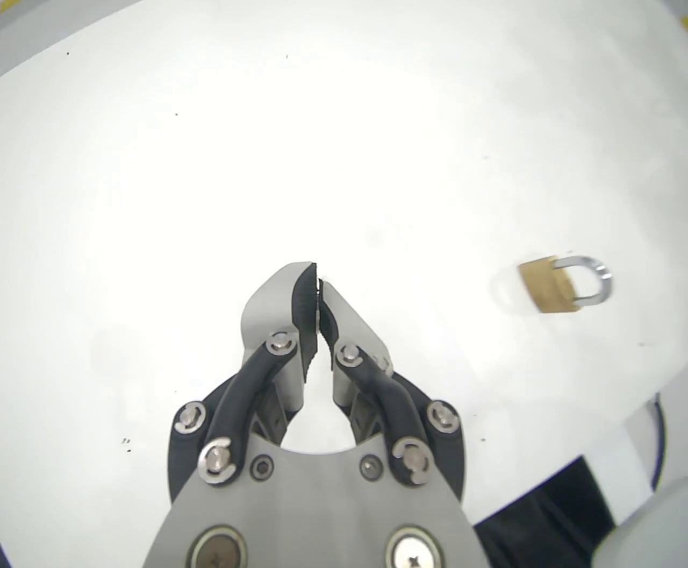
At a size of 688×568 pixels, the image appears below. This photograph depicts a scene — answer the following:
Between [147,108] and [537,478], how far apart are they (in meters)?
0.47

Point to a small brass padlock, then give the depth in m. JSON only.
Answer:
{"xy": [549, 288], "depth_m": 0.192}

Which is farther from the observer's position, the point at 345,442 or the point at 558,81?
the point at 558,81

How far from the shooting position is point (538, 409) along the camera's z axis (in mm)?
203

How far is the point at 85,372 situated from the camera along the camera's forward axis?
0.20m

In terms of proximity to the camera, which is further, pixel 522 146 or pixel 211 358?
pixel 522 146

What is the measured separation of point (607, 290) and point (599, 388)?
113 millimetres

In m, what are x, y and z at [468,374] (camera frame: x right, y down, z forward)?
(0.116, 0.070, 0.204)

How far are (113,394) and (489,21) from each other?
0.51 m

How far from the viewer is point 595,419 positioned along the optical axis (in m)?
0.20

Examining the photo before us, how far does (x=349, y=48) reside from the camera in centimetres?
23.6

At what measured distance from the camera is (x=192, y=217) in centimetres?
21.5

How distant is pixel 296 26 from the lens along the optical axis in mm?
237

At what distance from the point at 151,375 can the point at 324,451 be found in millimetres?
148

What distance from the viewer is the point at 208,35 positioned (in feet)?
0.77

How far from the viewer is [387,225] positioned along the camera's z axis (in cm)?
21.9

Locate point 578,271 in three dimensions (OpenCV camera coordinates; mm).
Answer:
(232, -15, 222)
